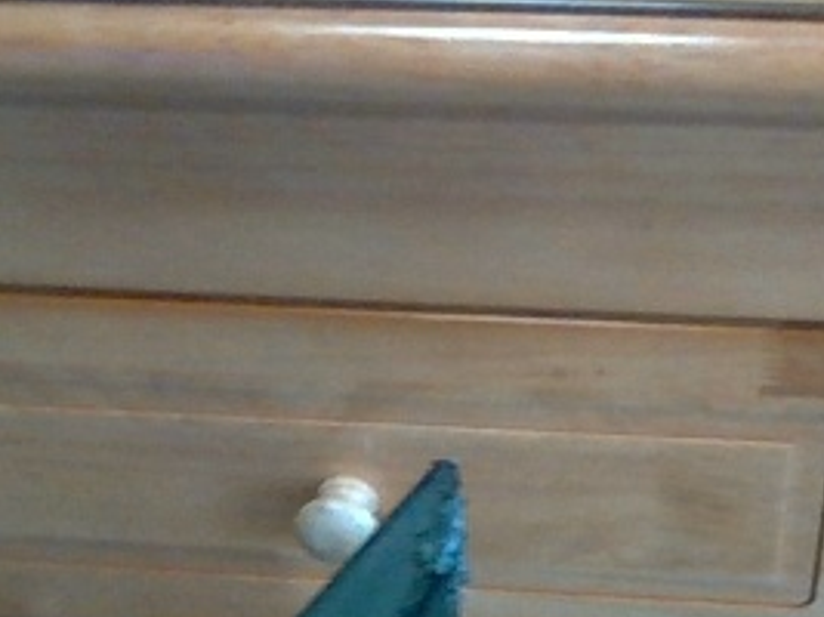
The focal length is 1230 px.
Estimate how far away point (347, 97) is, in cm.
28.8
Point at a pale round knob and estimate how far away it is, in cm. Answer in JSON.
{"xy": [331, 525], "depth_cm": 35.8}
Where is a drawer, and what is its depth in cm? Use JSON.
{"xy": [695, 492], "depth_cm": 36.3}
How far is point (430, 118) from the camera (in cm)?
29.8
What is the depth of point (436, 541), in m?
0.095
